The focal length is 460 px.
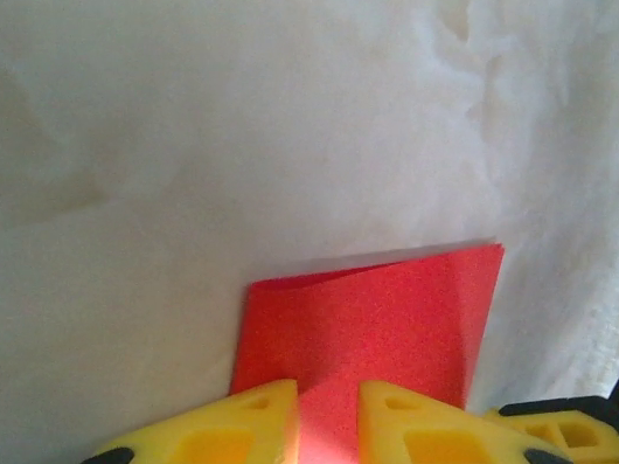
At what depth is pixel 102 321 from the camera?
0.064m

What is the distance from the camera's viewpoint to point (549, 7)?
12.7 cm

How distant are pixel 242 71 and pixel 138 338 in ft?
0.139

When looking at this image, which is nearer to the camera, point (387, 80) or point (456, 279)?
point (387, 80)

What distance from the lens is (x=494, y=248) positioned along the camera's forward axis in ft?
0.460

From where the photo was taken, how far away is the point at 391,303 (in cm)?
10.9

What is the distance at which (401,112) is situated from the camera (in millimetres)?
95

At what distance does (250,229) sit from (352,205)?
0.080 ft

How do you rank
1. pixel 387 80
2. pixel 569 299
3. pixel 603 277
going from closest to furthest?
pixel 387 80
pixel 569 299
pixel 603 277

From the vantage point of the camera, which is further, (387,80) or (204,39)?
(387,80)

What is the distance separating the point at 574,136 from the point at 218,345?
0.151m

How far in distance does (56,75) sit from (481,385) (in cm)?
16.1

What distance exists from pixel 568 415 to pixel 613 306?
0.544ft

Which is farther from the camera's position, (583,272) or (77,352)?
(583,272)

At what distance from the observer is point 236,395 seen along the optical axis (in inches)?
3.21

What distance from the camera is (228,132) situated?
7.0 centimetres

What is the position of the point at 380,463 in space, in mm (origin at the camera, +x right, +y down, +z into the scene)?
(10, 31, 61)

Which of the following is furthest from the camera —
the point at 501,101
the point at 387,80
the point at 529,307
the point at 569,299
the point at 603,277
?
the point at 603,277

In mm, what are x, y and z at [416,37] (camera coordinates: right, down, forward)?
(22, -39, 93)

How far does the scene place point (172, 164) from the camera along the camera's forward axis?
65 mm

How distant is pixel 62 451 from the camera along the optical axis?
0.065 meters

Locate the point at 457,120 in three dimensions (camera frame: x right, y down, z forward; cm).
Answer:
(3.6, -2.7, 11.0)

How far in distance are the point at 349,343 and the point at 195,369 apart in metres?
0.038
